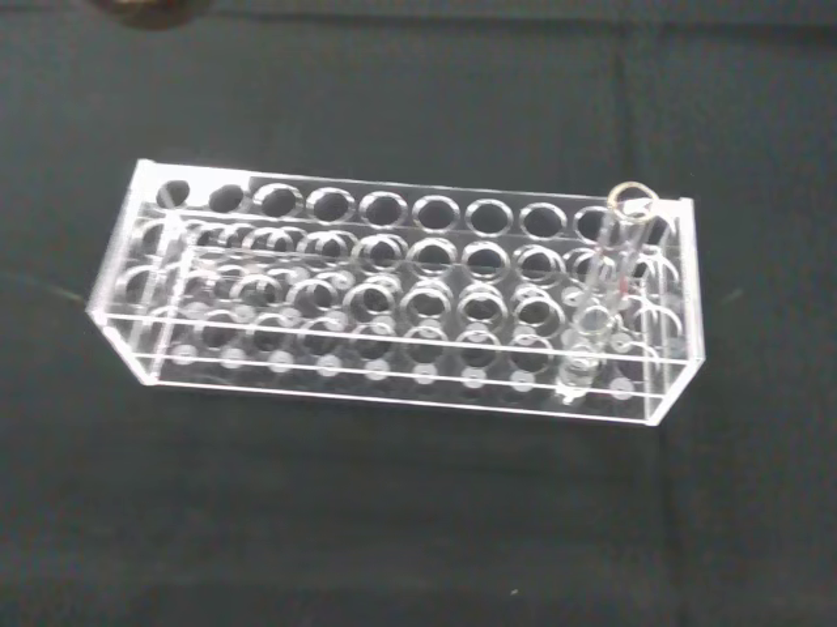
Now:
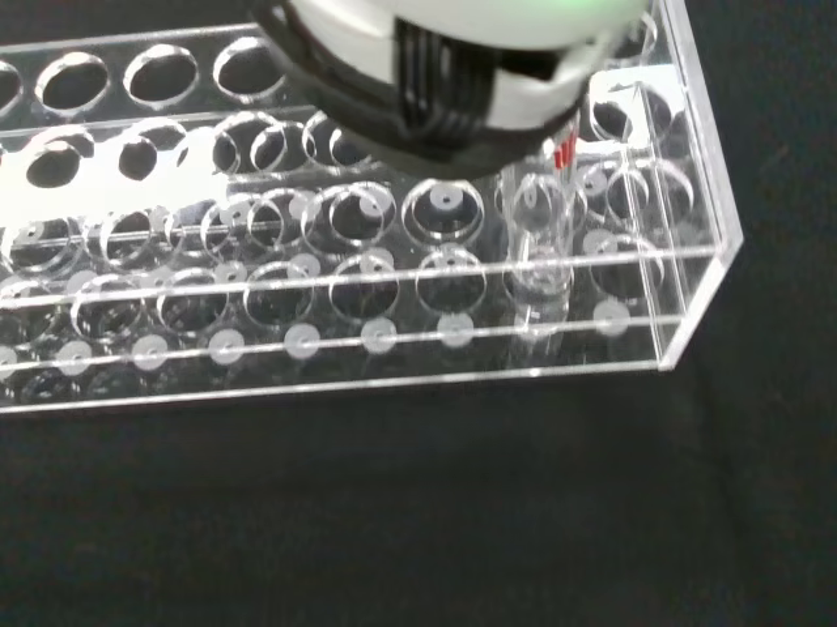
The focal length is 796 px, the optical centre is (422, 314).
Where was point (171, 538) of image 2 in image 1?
[329, 482]
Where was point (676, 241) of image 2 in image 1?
[668, 351]
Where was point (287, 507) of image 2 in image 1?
[402, 475]
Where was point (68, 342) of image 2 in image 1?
[277, 350]
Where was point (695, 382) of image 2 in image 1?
[666, 437]
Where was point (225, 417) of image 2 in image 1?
[367, 412]
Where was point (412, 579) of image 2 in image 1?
[477, 530]
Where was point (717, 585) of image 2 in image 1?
[662, 561]
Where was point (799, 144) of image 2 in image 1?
[757, 294]
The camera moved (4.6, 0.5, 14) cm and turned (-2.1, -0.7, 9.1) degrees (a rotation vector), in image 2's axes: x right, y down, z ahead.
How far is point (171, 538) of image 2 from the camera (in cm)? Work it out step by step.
Match in image 1: (329, 482)
Lens distortion: small
Without the rotation = (329, 482) rotated by (2.1, 0.7, -9.1) degrees = (365, 463)
Disparity in x = 365 - 171 = 194 px
Pixels from centre = 365 - 422 = -57 px
Depth = (focal length × move right - pixels from centre × move ahead) / disparity = (796 × 4.6 - (-57) × 14) / 194 = (3661.6 - (-798)) / 194 = 4459.6 / 194 = 23.0 cm
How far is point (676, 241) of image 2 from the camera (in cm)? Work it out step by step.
Match in image 1: (668, 351)
Lens distortion: small
Without the rotation = (668, 351) rotated by (2.1, 0.7, -9.1) degrees = (679, 282)
Disparity in y = 282 - 241 = 41 px
Pixels from centre = 282 - 314 = -32 px
Depth = (focal length × move down - pixels from centre × move ahead) / disparity = (796 × 0.5 - (-32) × 14) / 41 = (398 - (-448)) / 41 = 846 / 41 = 20.6 cm
